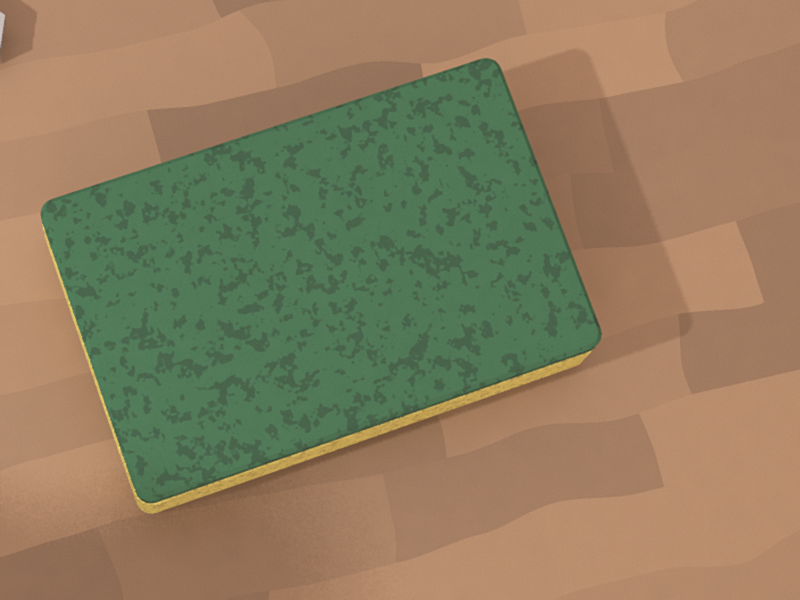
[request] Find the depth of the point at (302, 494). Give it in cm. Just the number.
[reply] 56.2
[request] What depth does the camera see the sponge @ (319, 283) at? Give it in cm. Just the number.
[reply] 54.6
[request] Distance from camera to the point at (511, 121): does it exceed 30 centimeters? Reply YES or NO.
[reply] YES
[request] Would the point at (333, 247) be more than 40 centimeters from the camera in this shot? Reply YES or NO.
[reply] YES
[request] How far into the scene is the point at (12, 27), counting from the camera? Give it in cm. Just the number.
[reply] 57.8
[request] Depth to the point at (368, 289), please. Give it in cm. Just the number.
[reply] 54.7
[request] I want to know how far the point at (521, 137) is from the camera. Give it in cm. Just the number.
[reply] 55.8
